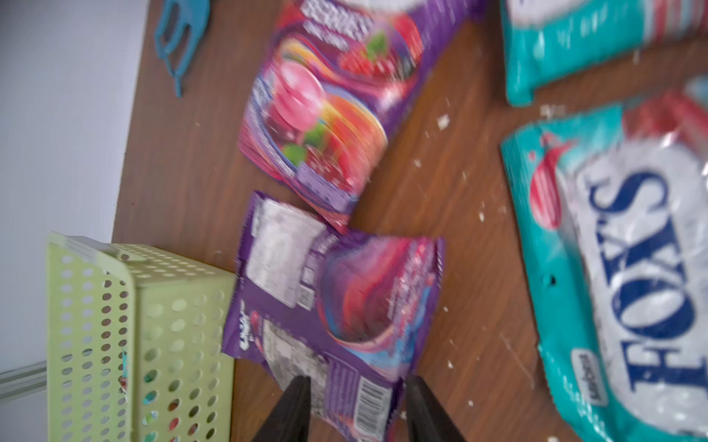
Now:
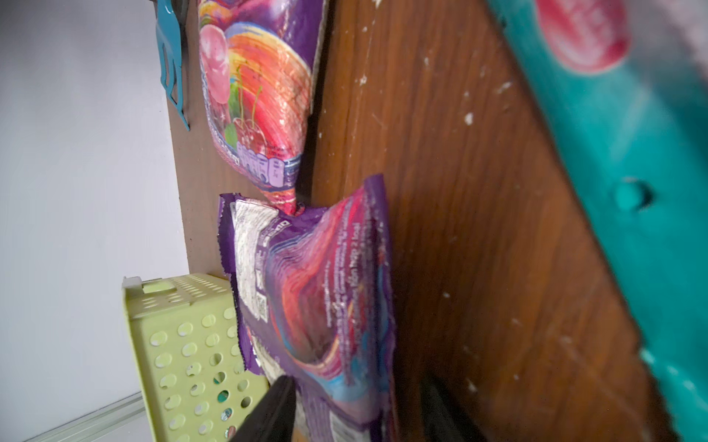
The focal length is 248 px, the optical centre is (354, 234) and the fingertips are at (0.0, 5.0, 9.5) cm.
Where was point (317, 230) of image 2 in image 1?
[370, 252]
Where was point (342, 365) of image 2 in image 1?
[390, 343]
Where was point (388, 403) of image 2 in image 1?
[407, 371]
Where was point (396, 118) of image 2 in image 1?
[436, 197]
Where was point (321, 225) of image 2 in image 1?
[375, 249]
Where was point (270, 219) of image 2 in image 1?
[319, 230]
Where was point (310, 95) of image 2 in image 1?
[380, 158]
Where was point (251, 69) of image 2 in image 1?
[348, 127]
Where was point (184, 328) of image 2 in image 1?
[178, 304]
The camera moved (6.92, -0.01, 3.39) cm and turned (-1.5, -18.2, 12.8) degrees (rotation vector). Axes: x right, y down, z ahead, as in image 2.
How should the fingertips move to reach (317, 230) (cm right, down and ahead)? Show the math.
Same point in image 1: (370, 252)
Lens distortion: small
With the camera's turn undone = (370, 252) rotated by (1.5, 18.2, -12.8) degrees = (456, 233)
Disparity in x = 456 - 317 = 139 px
Pixels from centre = 456 - 354 = 102 px
Depth = (focal length * move right - pixels from centre * move ahead) / disparity = (248 * 6.92 - 102 * 3.39) / 139 = (1716.16 - 345.78) / 139 = 1370.38 / 139 = 9.9 cm
Right of the camera = (x - centre x) * depth / focal length = (317 - 354) * 9.9 / 248 = -1.5 cm
Down from the camera = (y - centre y) * depth / focal length = (230 - 234) * 9.9 / 248 = -0.2 cm
From the fingertips = (right, down, depth) - fingertips = (-1.5, -0.2, 9.9) - (0.0, 5.0, 9.5) = (-1.5, -5.2, 0.4) cm
Between the fingers? no
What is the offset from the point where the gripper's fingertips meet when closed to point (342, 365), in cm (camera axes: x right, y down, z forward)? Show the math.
Same point in image 1: (390, 343)
Lens distortion: small
With the camera's turn undone = (390, 343) rotated by (1.5, 18.2, -12.8) degrees = (502, 327)
Disparity in x = 502 - 342 = 160 px
Pixels from centre = 502 - 354 = 148 px
Depth = (focal length * move right - pixels from centre * move ahead) / disparity = (248 * 6.92 - 148 * 3.39) / 160 = (1716.16 - 501.72) / 160 = 1214.44 / 160 = 7.6 cm
Right of the camera: about -0.4 cm
Down from the camera: about 3.7 cm
From the fingertips = (right, down, depth) - fingertips = (-0.4, 3.7, 7.6) - (0.0, 5.0, 9.5) = (-0.4, -1.3, -1.9) cm
Between the fingers? no
